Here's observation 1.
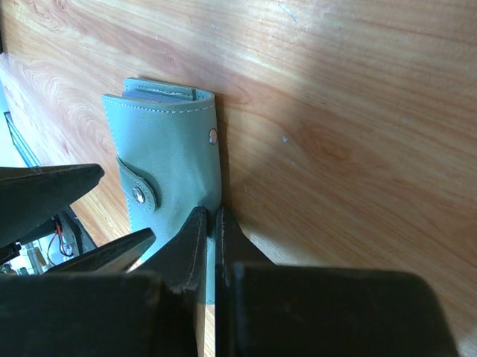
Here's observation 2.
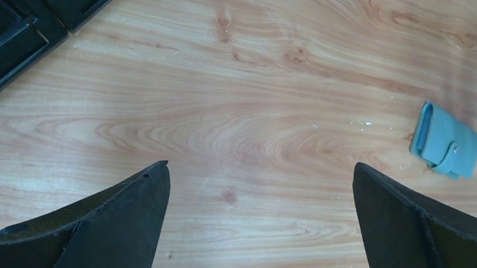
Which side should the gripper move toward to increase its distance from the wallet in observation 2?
Left

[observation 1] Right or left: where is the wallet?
Left

